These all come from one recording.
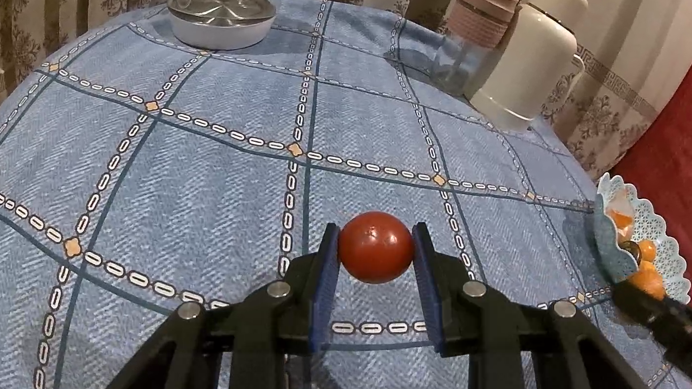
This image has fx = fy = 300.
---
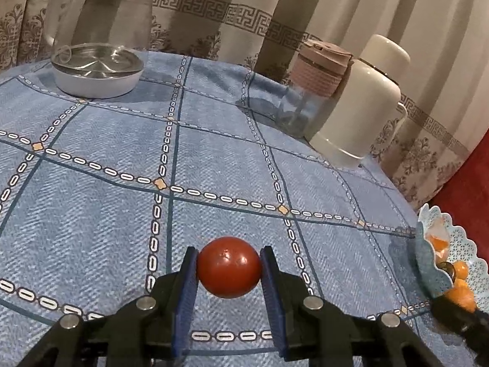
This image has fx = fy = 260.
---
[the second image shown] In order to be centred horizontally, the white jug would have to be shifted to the left.
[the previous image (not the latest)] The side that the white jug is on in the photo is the right.
